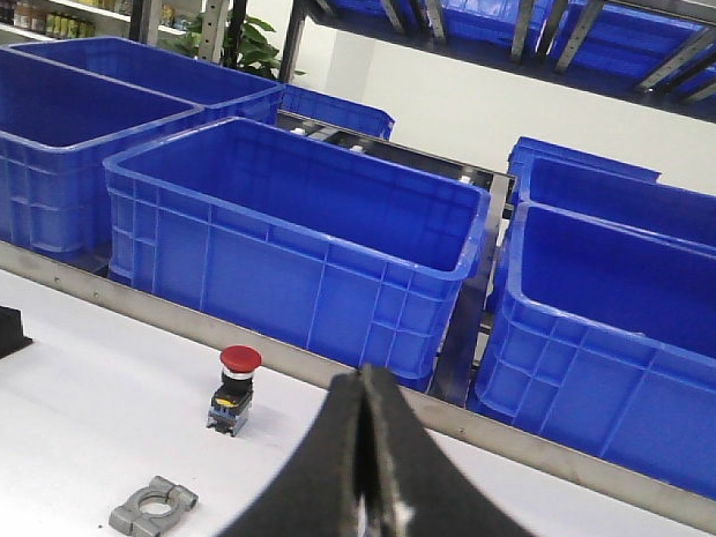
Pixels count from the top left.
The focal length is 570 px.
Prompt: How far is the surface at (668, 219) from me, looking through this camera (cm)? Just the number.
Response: 108.4

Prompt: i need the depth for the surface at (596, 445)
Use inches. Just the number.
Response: 23.6

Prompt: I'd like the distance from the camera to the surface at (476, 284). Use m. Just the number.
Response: 0.884

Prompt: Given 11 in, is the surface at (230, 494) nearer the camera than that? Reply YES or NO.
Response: NO

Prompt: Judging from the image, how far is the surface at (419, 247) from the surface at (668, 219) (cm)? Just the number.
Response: 52.7

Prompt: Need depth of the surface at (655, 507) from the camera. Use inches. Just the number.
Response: 23.2

